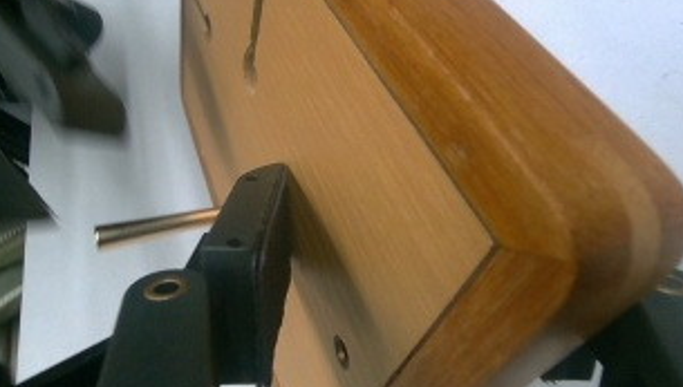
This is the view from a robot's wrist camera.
distance from the pin located at column 153, row 224 to the spot at column 162, row 97 is roughly 119 mm
Relative to the camera, the spot at column 437, row 383 sits at a depth of 68 mm.
The depth of the pin located at column 153, row 224 is 141 mm.
From the spot at column 343, row 3 to the spot at column 328, row 278 it is 49 mm.
The spot at column 162, row 97 lies at roughly 239 mm from the camera.
The range from the camera to the spot at column 328, row 278 is 91 mm.
